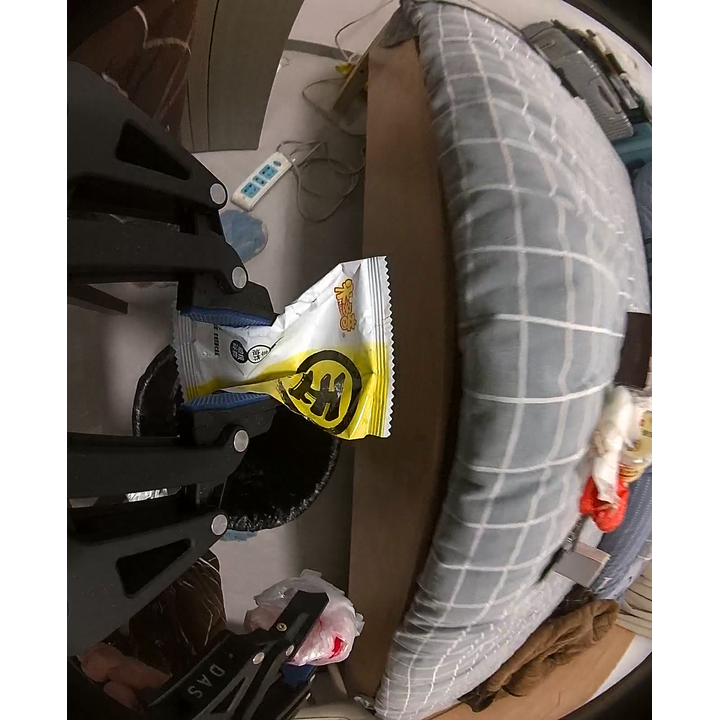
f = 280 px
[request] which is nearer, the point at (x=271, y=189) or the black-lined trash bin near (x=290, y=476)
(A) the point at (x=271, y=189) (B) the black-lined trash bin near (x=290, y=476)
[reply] B
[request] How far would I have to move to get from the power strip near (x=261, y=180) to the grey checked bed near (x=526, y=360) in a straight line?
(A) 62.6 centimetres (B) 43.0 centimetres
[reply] A
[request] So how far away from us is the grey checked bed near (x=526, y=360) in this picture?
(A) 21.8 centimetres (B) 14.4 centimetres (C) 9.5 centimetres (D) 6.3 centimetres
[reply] B
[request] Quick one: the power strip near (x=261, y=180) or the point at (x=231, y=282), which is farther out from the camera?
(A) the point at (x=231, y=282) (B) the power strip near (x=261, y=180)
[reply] B
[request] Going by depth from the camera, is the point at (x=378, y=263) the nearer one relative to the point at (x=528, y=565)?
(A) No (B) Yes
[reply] B
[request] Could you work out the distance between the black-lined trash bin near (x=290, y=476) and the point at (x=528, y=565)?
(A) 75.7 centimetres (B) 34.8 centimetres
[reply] B
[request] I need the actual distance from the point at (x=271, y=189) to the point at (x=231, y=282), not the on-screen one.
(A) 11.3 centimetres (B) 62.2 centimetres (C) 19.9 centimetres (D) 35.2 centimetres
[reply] B
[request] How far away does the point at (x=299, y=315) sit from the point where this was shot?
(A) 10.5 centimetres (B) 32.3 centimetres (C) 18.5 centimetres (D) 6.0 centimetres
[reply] A
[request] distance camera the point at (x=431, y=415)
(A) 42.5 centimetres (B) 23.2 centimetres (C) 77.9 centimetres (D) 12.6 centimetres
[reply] B
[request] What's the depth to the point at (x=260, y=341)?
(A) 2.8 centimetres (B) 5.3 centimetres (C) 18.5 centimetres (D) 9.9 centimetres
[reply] D
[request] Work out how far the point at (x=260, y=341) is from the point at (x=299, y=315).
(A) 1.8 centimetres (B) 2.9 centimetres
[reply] A
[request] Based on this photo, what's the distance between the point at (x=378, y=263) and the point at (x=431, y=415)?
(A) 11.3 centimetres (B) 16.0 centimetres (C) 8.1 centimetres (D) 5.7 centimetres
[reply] B
